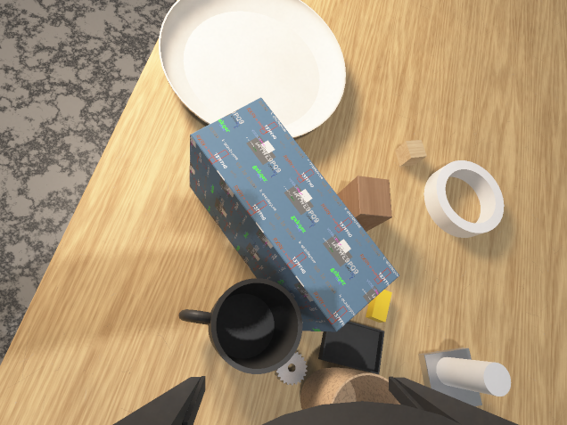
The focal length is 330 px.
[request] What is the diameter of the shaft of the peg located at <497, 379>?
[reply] 3.1 centimetres
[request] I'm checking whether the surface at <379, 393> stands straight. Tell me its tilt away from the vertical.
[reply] 2 degrees
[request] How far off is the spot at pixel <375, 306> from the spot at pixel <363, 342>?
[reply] 4.3 centimetres
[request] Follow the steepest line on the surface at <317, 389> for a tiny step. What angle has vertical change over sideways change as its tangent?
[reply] 88 degrees
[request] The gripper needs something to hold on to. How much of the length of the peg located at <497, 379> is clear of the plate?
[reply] 6.5 centimetres
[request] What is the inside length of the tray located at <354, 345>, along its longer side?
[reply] 6.5 centimetres
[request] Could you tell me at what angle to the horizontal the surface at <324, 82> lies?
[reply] 23 degrees
